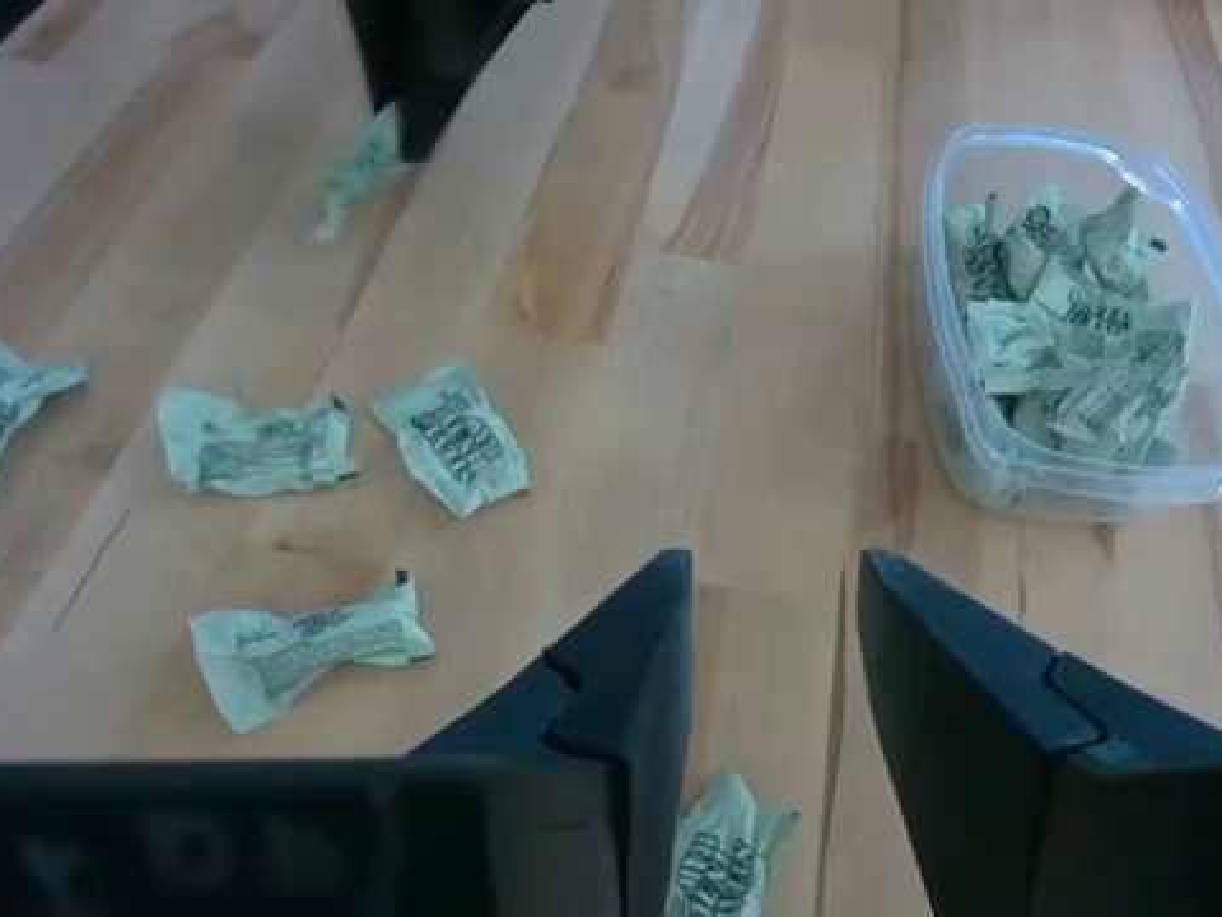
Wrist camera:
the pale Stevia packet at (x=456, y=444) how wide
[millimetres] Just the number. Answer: 31
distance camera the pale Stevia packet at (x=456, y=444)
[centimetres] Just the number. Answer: 25.4
